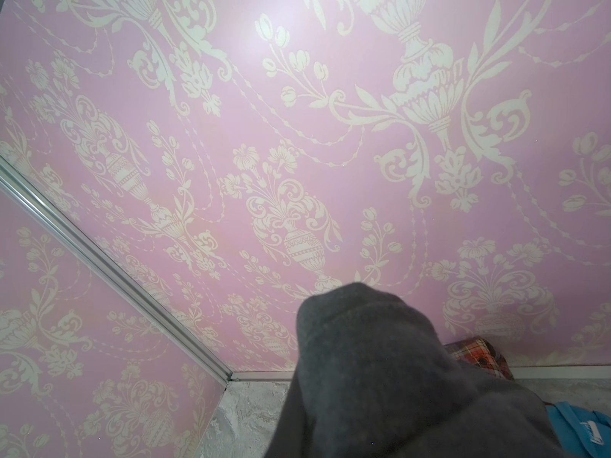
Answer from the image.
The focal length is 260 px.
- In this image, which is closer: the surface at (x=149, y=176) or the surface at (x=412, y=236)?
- the surface at (x=412, y=236)
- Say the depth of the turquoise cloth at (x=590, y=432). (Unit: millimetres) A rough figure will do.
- 347 millimeters
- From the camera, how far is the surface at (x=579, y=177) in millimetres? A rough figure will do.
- 296 millimeters
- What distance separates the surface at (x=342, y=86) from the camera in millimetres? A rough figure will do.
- 320 millimeters
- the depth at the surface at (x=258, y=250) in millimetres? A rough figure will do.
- 550 millimeters
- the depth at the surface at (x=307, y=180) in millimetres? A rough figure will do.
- 415 millimeters
